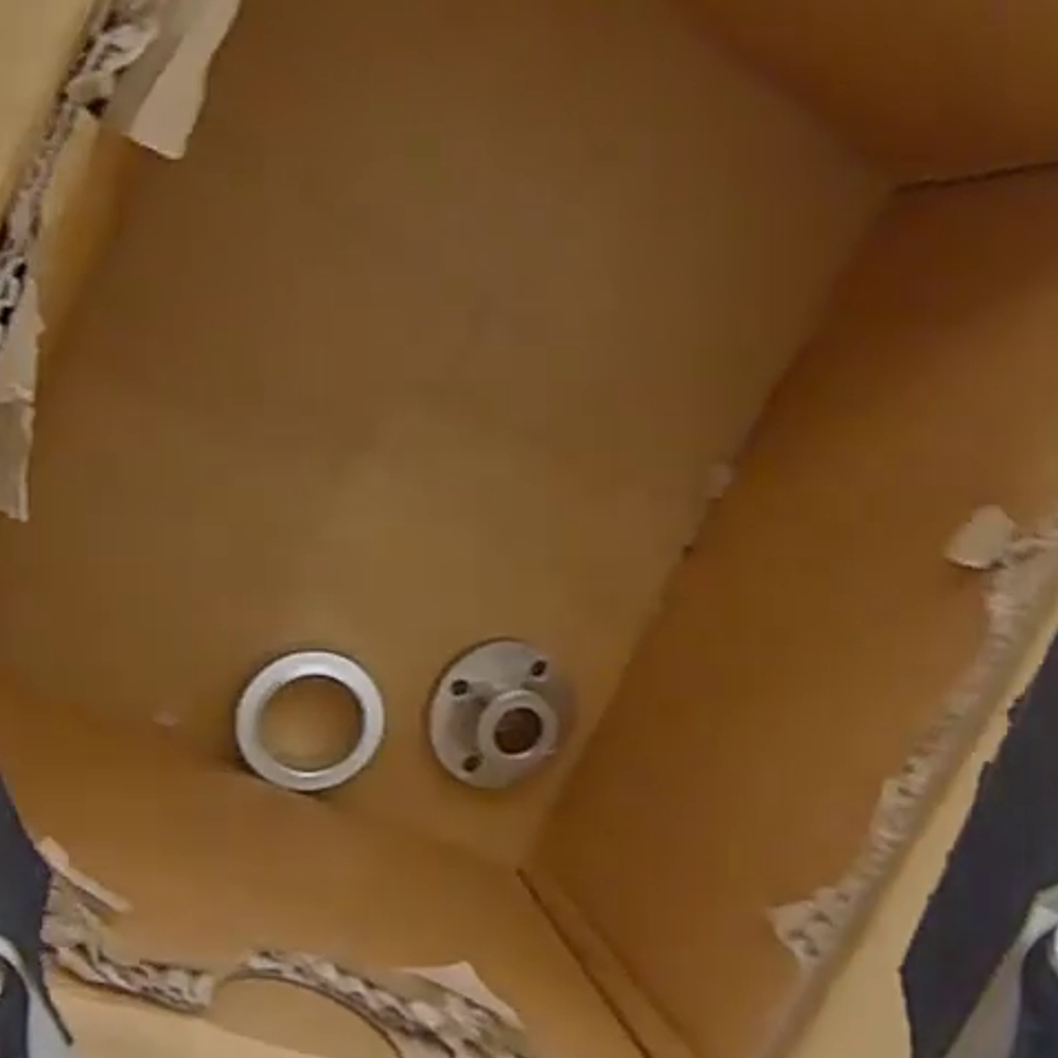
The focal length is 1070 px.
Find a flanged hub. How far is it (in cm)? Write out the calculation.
Pixel: (505, 716)
Endpoints: (496, 640), (496, 786)
Apparent size = 786 - 640 = 146 px
Physical size ≈ 5.2 cm
Depth = focal length * physical size / apparent size = 1070 * 5.2 / 146 = 38.1 cm
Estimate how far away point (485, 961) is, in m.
0.29
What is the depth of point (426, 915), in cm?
30.1
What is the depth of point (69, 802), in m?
0.27
